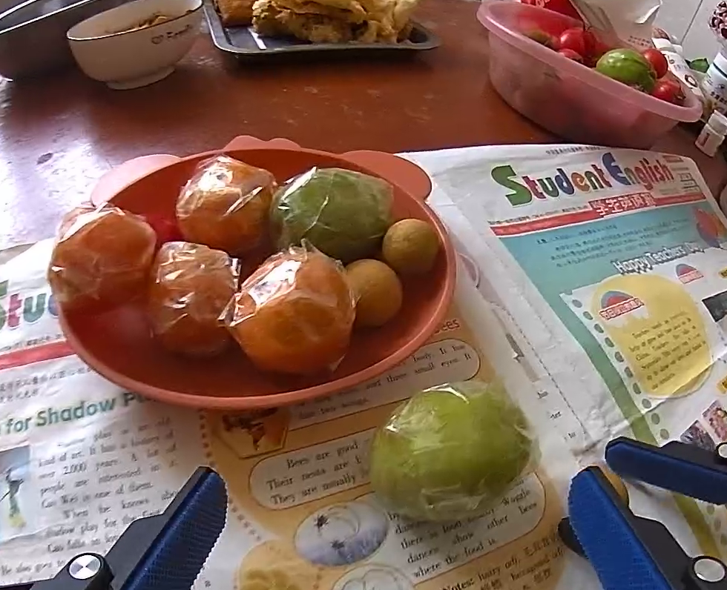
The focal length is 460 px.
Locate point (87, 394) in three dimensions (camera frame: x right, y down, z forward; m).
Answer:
(-0.105, 0.034, 0.147)

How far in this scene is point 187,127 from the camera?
0.274 metres

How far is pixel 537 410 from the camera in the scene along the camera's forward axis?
16.8cm

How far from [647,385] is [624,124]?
209 millimetres

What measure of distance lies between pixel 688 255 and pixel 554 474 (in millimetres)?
210

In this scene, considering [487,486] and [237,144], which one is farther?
[237,144]

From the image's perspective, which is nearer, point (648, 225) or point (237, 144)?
point (237, 144)

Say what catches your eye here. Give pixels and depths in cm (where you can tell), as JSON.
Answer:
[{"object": "round wooden table", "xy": [25, 126]}, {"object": "steel bowl", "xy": [47, 30]}, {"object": "white bowl", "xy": [136, 41], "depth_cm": 26.5}, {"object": "orange plate", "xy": [255, 378], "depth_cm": 15.1}, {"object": "wrapped green fruit", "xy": [452, 450], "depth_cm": 11.5}, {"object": "pink tub", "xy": [574, 81], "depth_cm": 27.3}]

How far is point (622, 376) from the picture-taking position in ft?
0.600

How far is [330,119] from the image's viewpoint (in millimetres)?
292

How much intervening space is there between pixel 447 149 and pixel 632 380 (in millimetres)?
176

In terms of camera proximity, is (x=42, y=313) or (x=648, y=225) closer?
(x=42, y=313)

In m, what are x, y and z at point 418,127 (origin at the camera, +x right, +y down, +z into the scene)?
(0.036, -0.116, 0.299)

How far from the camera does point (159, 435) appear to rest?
14.3 centimetres

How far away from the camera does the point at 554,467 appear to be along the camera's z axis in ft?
0.501

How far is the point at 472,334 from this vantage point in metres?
0.188

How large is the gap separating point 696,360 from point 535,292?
103 millimetres

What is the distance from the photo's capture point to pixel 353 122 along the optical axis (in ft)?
0.962
